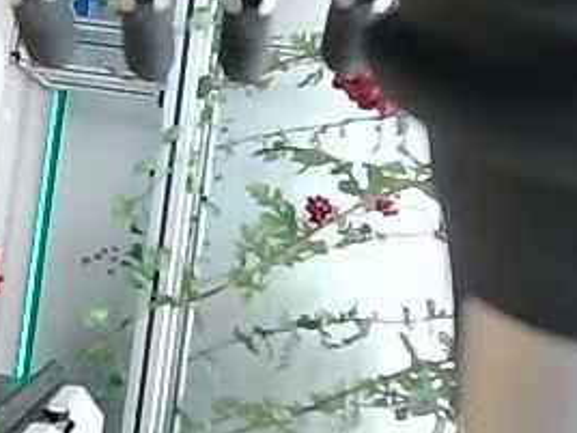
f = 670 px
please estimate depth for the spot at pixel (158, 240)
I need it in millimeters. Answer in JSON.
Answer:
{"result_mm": 847}
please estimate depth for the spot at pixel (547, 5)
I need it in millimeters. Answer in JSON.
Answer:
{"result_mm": 60}
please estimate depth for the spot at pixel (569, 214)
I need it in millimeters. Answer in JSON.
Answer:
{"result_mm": 68}
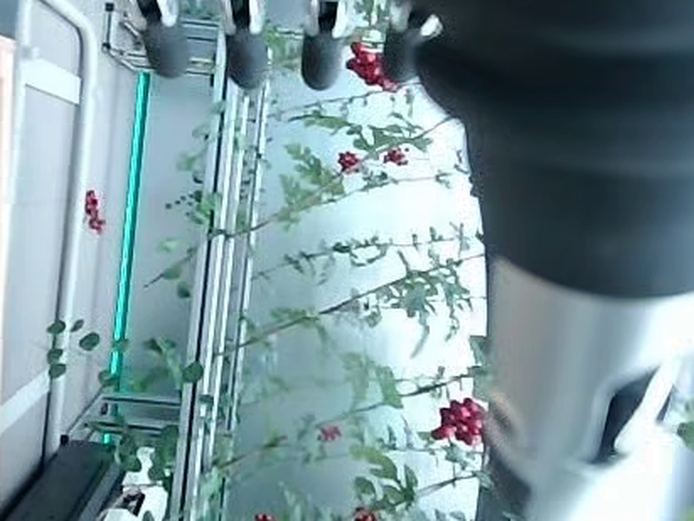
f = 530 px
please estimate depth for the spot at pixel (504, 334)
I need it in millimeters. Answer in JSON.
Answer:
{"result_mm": 89}
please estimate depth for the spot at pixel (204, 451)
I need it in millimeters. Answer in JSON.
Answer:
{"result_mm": 856}
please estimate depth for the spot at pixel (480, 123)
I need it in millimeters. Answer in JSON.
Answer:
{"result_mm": 69}
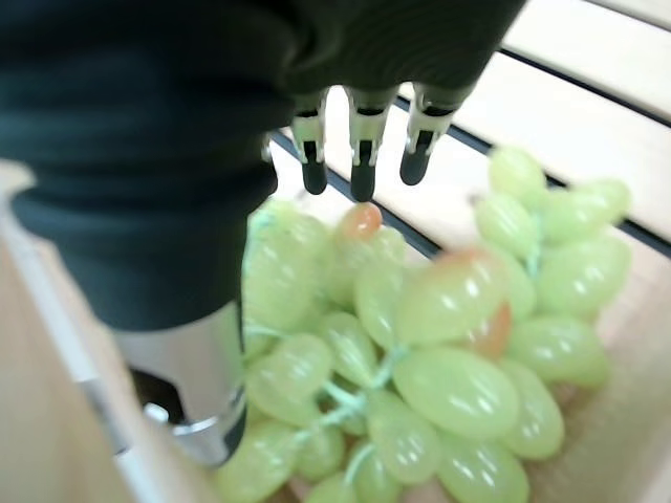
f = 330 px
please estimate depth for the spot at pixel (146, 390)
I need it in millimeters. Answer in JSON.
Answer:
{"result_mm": 70}
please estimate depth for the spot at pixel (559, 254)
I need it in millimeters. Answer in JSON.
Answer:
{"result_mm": 152}
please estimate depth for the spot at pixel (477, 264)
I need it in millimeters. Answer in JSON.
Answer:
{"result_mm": 120}
